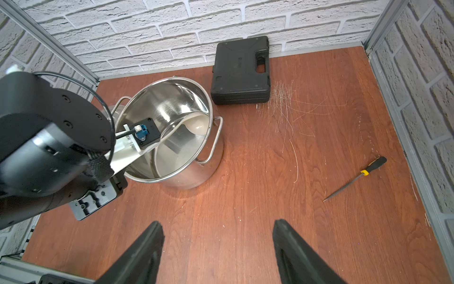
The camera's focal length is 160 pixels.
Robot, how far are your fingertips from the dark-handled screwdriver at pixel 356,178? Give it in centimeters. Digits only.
44.6

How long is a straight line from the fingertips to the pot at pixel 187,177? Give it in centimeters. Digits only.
28.6

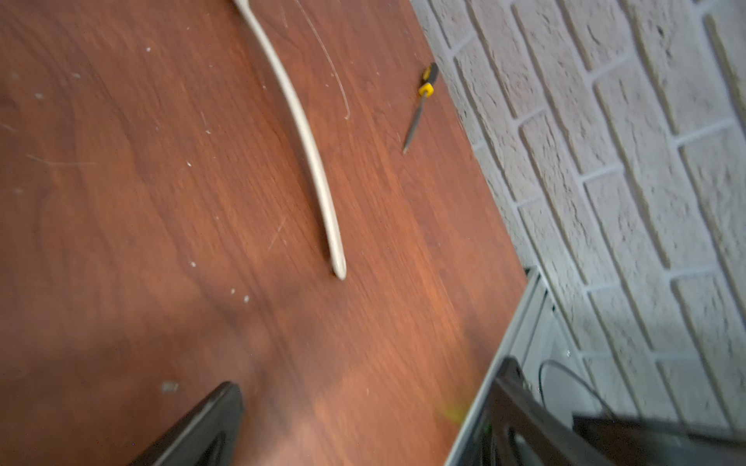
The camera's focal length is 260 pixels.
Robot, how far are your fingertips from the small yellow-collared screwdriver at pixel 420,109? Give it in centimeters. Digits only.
28.8

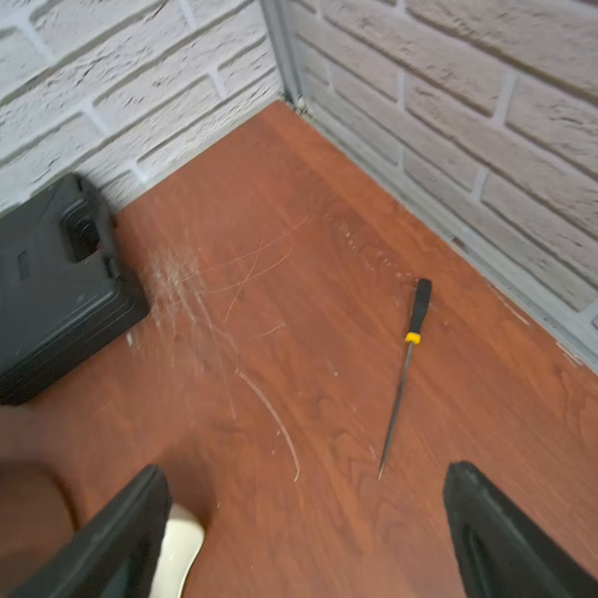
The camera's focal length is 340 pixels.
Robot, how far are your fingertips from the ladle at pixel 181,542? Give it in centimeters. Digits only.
24.0

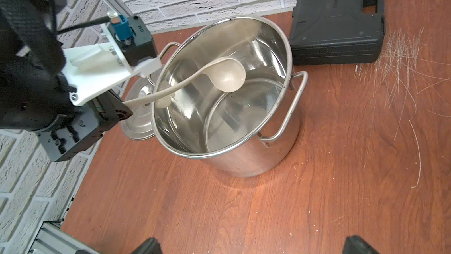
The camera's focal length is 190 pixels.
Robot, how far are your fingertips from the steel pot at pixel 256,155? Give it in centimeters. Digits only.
22.1

